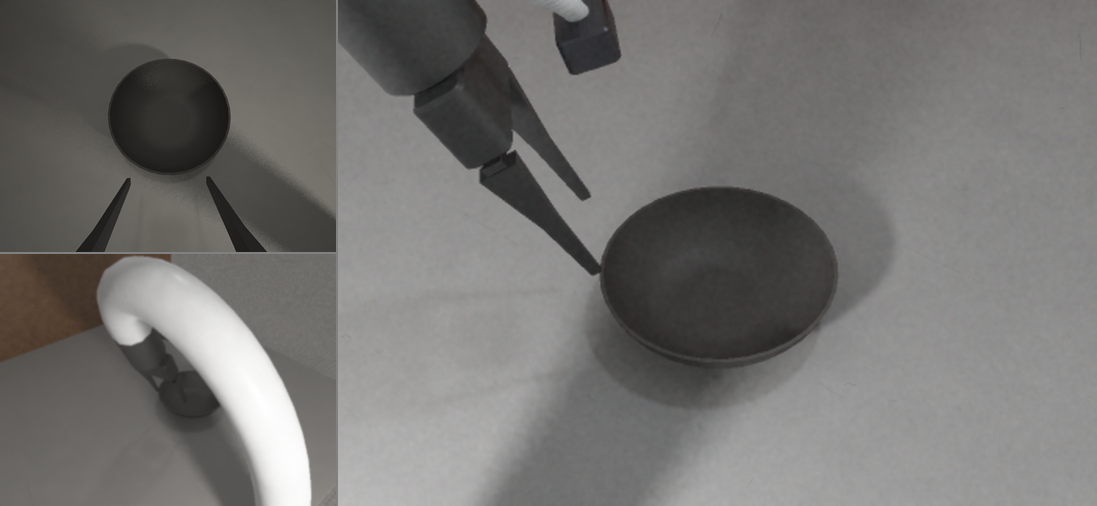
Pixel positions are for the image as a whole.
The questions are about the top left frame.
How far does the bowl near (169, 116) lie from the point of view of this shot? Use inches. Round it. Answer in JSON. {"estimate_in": 10}
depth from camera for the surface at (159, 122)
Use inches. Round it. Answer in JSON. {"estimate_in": 10}
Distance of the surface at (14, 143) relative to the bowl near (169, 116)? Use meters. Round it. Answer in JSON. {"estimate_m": 0.27}
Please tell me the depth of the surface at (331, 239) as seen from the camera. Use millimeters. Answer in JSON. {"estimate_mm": 214}
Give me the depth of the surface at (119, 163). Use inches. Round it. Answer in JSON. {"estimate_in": 9}
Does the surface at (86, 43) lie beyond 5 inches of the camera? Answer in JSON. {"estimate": true}
